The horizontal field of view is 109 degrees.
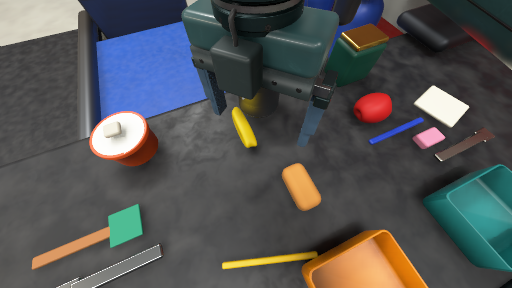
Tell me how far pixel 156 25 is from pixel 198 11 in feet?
7.87

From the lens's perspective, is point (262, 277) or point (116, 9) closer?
point (262, 277)

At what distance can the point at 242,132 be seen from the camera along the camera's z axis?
0.35m

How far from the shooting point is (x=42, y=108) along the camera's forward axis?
144.2cm

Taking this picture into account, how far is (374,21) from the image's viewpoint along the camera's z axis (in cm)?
141.2

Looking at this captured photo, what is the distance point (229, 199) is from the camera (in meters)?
0.32

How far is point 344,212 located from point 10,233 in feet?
1.82

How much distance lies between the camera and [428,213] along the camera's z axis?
0.31 metres

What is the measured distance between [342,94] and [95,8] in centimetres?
234.4

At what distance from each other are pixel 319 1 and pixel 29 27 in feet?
10.67

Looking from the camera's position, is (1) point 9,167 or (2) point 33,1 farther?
(2) point 33,1

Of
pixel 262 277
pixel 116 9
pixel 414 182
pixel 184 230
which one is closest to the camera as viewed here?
pixel 262 277

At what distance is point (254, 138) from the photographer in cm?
35.5

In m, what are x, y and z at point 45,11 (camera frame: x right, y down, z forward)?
(-2.644, -1.664, 2.297)

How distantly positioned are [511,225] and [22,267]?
776 millimetres

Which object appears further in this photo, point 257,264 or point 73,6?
point 73,6

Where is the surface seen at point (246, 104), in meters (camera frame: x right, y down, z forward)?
(-0.019, -0.081, 0.374)

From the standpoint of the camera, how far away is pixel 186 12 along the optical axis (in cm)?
13.5

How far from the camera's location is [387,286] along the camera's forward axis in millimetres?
264

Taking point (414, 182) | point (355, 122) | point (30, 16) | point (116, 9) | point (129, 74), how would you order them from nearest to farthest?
point (414, 182) → point (355, 122) → point (129, 74) → point (116, 9) → point (30, 16)

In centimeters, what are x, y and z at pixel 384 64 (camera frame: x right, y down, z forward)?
(33.5, -20.7, 47.7)

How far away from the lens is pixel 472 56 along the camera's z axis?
489mm

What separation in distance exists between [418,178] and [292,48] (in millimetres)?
376
